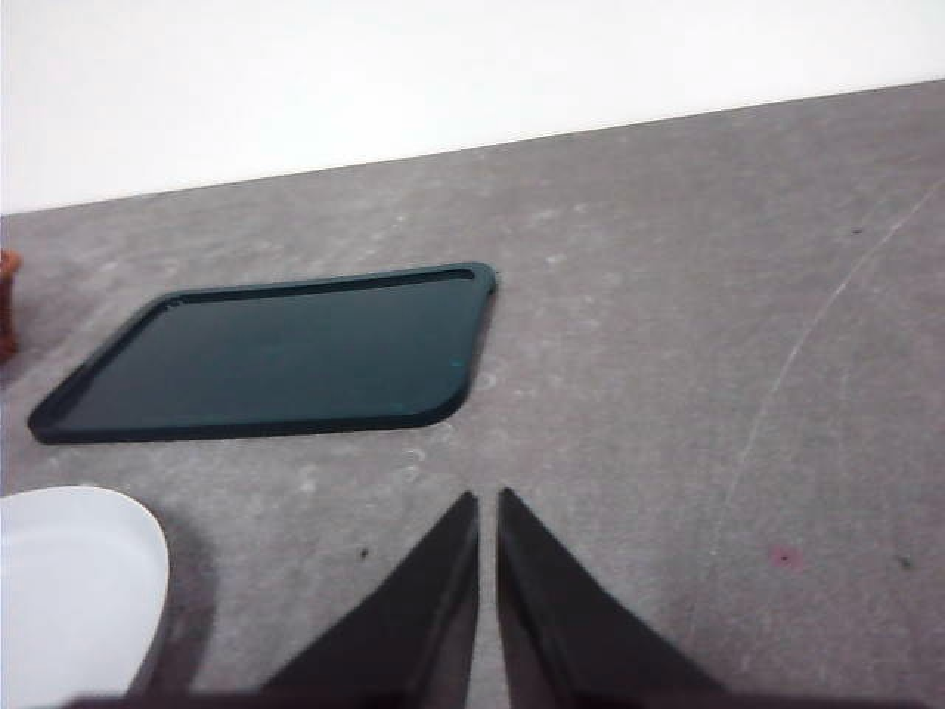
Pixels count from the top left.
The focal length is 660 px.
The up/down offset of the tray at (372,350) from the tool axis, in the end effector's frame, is 70 millimetres down.
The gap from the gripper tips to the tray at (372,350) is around 283 millimetres.
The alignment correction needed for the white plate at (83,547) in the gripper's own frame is 181 millimetres left and 118 millimetres down.
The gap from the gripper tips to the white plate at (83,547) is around 260 millimetres.
